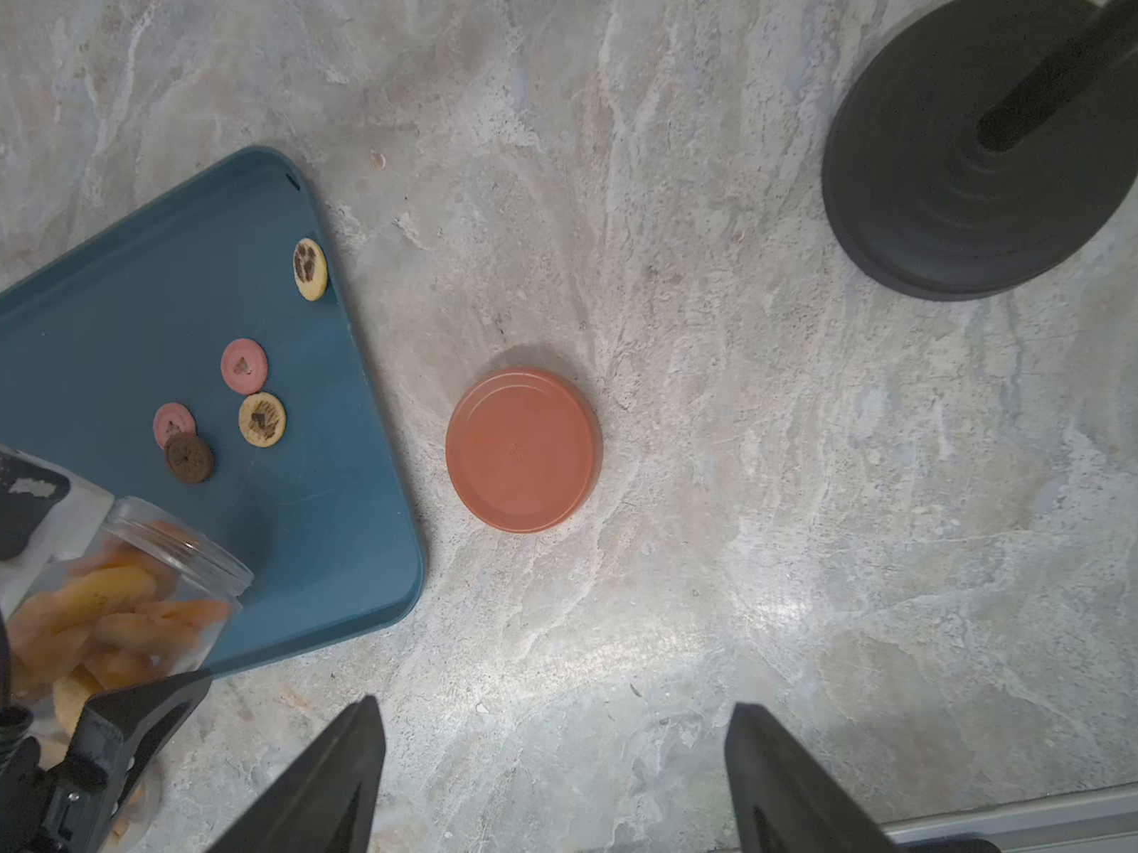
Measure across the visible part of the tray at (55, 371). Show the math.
Physical size ~ 28.7 cm
Opposite edges: (65, 255), (302, 652)
Apparent size = sqrt((302 - 65)**2 + (652 - 255)**2) = 462 px
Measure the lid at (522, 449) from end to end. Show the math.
Physical size ~ 8.4 cm
Opposite edges: (446, 449), (601, 449)
Apparent size = 601 - 446 = 155 px
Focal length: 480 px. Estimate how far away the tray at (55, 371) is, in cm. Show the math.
Depth = focal length * physical size / apparent size = 480 * 28.7 / 462 = 29.8 cm
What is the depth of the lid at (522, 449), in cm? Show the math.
Depth = focal length * physical size / apparent size = 480 * 8.4 / 155 = 26.0 cm
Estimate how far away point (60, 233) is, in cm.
32.1
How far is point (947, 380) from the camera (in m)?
0.22
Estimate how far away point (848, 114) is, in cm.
21.5
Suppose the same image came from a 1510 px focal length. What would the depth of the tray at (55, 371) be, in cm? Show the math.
Depth = focal length * physical size / apparent size = 1510 * 28.7 / 462 = 93.8 cm
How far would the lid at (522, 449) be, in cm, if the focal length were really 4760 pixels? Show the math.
Depth = focal length * physical size / apparent size = 4760 * 8.4 / 155 = 258.0 cm
